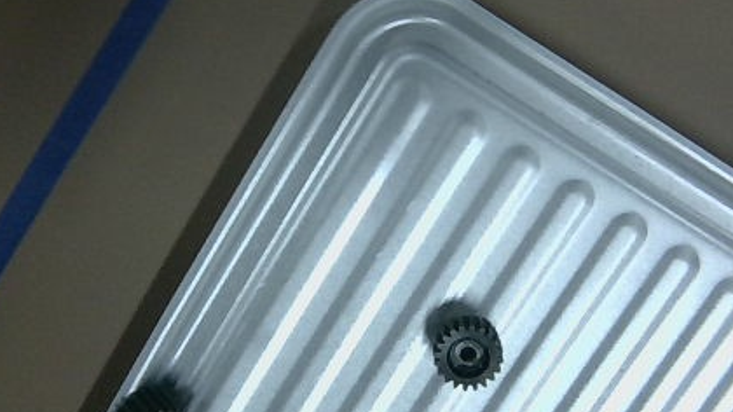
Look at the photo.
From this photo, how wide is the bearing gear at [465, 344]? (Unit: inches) 0.8 inches
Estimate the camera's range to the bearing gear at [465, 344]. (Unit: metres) 0.250 metres
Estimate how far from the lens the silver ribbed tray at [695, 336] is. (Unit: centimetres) 26.0 centimetres
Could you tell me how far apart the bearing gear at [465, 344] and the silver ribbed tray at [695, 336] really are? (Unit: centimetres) 7.5 centimetres
